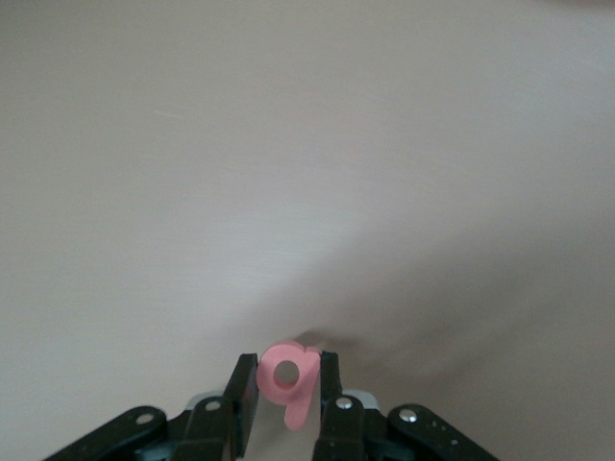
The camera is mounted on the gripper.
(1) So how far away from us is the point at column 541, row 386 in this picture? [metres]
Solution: 0.186 metres
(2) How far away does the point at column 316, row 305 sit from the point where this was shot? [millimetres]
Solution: 196 millimetres
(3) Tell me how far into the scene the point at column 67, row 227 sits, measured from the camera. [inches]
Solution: 8.2 inches
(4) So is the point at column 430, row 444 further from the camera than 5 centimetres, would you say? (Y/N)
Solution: Y
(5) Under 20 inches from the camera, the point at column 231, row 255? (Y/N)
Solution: Y
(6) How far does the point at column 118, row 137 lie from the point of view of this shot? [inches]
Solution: 8.4 inches
